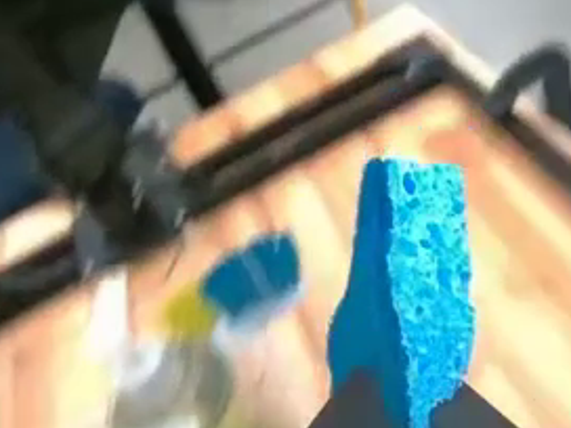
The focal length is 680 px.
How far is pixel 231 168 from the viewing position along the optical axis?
2.477ft

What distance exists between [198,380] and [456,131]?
17.79 inches

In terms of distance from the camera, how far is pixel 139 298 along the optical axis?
679mm

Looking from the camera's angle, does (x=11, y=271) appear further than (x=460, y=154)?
Yes

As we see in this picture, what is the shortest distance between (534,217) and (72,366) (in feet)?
1.451

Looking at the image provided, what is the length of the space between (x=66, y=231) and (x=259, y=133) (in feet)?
0.800

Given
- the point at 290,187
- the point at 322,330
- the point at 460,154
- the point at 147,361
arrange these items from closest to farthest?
the point at 147,361 < the point at 322,330 < the point at 460,154 < the point at 290,187

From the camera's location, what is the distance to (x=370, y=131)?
2.371 ft

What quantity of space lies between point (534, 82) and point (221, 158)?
0.339 meters

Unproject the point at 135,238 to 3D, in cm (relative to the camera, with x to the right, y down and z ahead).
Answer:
(-15.3, 2.6, 71.3)

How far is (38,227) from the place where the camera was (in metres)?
0.839

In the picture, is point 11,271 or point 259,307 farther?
point 11,271

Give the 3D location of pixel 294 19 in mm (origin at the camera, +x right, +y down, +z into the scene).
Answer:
(46, -798, 2903)

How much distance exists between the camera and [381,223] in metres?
0.104

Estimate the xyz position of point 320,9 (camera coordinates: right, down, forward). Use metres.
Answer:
(0.150, -0.840, 2.894)

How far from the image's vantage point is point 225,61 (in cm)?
289.1

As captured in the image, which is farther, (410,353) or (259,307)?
(259,307)

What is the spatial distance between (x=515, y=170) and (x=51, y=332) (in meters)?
0.479

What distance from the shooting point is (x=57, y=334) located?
2.257 ft

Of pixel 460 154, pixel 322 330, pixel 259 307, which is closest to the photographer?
pixel 259 307

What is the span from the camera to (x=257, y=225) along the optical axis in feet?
2.257

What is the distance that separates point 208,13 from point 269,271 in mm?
3066

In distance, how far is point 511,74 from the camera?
2.060ft
